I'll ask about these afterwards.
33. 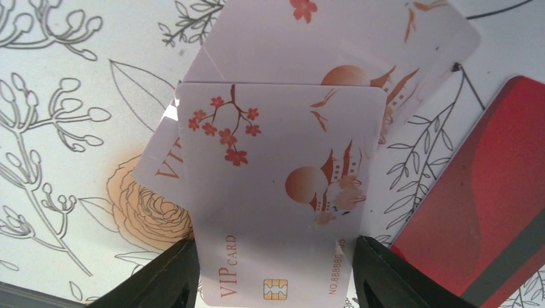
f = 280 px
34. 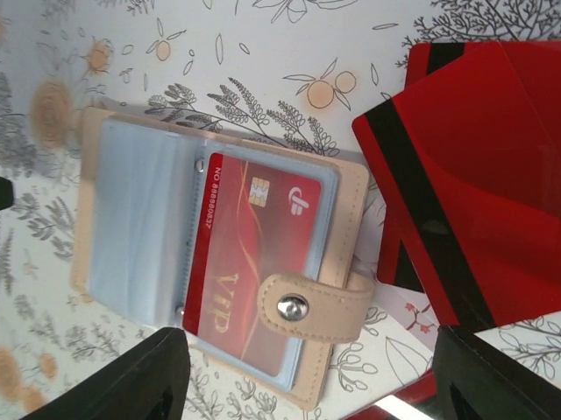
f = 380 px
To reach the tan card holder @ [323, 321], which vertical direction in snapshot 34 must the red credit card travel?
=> Down.
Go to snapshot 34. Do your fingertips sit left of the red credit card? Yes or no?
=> No.
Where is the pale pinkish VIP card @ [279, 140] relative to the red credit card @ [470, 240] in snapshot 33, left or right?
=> Left.
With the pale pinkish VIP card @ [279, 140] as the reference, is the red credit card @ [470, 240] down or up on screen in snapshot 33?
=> Down.
